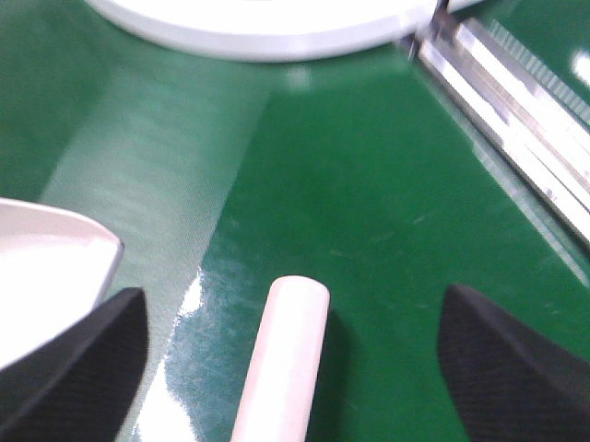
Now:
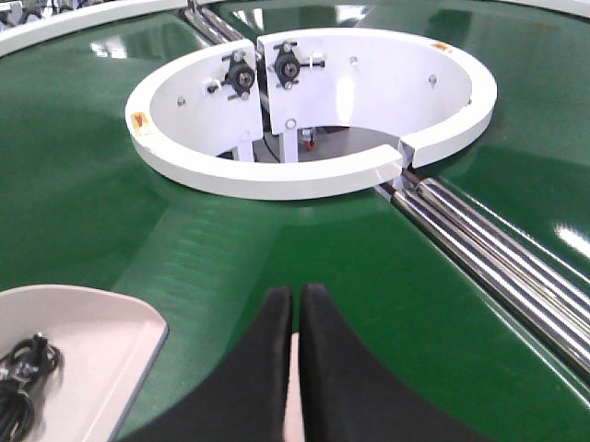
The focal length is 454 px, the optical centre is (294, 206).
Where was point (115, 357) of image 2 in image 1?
[57, 284]
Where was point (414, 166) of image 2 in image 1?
[451, 8]
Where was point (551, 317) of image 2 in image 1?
out of view
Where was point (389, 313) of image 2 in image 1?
[404, 227]
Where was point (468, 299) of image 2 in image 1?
[506, 209]
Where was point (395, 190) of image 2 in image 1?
[421, 44]
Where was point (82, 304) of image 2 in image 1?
[4, 218]
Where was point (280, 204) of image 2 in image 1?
[265, 66]
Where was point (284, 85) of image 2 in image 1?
out of view
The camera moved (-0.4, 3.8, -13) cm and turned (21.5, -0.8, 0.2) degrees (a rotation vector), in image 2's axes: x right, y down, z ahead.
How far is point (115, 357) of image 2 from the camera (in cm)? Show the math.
In image 1: (57, 284)
Lens distortion: small
Corrected for the turn = (57, 284) rotated by (-21.5, 0.8, -0.2) degrees = (30, 481)
Disparity in y = 481 - 357 = 124 px
Pixels from centre = 481 - 206 = 275 px
Depth = (focal length * move down - pixels from centre * move ahead) / disparity = (454 * 3.8 - 275 * (-13)) / 124 = (1725.2 - (-3575)) / 124 = 5300.2 / 124 = 42.7 cm
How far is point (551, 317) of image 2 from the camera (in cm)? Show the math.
In image 1: out of view, so can't triangulate
Estimated depth ≈ 44.6 cm
